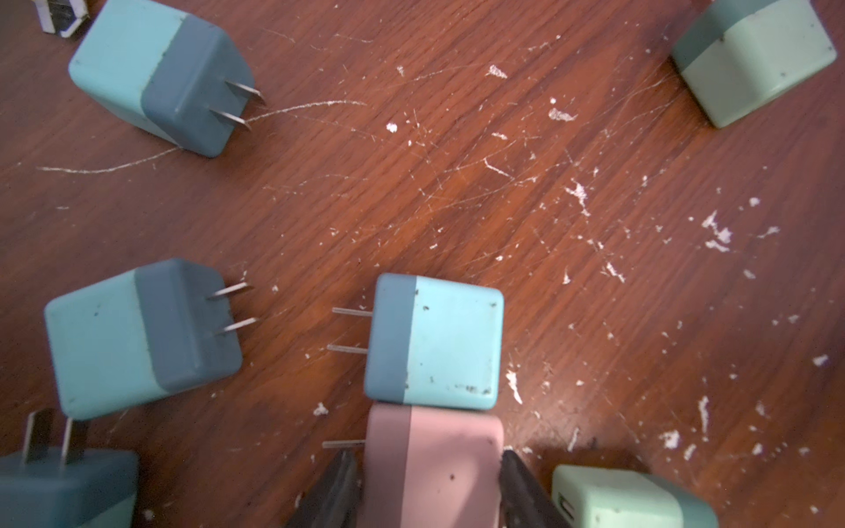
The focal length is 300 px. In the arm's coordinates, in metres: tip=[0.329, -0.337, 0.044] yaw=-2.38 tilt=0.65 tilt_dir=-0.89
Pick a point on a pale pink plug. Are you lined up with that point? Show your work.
Pale pink plug: at (430, 461)
Spot straight below the gripper: (423, 455)
Offset right in the image ≈ 0.001 m
Offset up in the image ≈ 0.001 m
Image right, in the arm's axes = (cos(yaw), sin(yaw)) = (cos(-2.38), sin(-2.38)) = (-0.724, -0.690)
Image up, in the arm's axes = (-sin(yaw), cos(yaw)) = (0.690, -0.724)
Move = offset right × image right + offset up × image up = 0.001 × (-0.724, -0.690) + 0.001 × (0.690, -0.724) = (0.000, -0.001) m
Target = tip + move = (0.329, -0.337) + (0.000, -0.001) = (0.329, -0.338) m
Distance to move = √(0.000² + (-0.001)²) = 0.001 m
Lined up (within 0.02 m)? 0.001 < 0.02, so yes
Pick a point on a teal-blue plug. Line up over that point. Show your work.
Teal-blue plug: at (434, 341)
Spot straight below the gripper: (423, 455)
Offset right in the image ≈ 0.003 m
Offset up in the image ≈ 0.033 m
Image right, in the arm's axes = (cos(yaw), sin(yaw)) = (cos(-2.38), sin(-2.38)) = (-0.724, -0.690)
Image up, in the arm's axes = (-sin(yaw), cos(yaw)) = (0.690, -0.724)
Move = offset right × image right + offset up × image up = 0.003 × (-0.724, -0.690) + 0.033 × (0.690, -0.724) = (0.021, -0.026) m
Target = tip + move = (0.329, -0.337) + (0.021, -0.026) = (0.350, -0.363) m
Distance to move = √(0.021² + (-0.026)²) = 0.033 m
Lined up before moving (within 0.02 m)? 0.033 ≥ 0.02, so no
